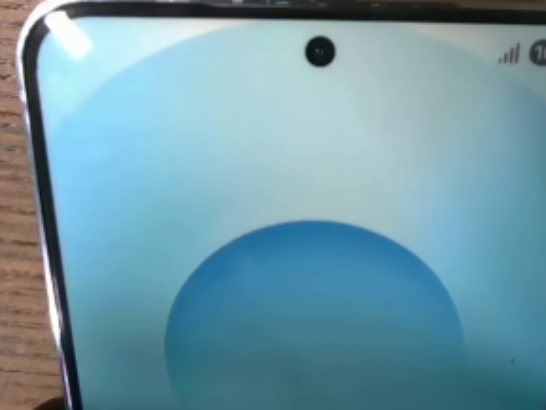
Weighing pixel (172, 235) against pixel (23, 375) for camera distance, the nearer is pixel (172, 235).
The vector from pixel (511, 142) to pixel (23, 375) has a length of 80 mm.
From the look of it, pixel (511, 142) is 68 mm from the camera.
From the look of it, pixel (293, 33) is 66 mm from the camera.
